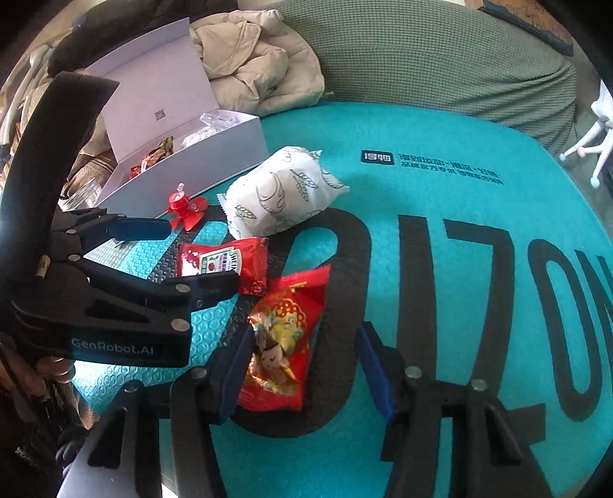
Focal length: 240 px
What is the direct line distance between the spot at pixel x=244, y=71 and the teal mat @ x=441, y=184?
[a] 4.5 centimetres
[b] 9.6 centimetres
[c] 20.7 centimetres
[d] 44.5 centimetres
d

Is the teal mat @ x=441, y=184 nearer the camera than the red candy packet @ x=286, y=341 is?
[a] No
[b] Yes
a

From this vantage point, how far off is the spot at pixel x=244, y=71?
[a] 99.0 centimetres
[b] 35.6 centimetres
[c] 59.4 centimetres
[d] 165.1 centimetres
b

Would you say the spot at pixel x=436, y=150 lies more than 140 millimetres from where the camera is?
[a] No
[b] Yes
b

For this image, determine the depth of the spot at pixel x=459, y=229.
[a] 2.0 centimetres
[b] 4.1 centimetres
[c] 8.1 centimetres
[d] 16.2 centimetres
d

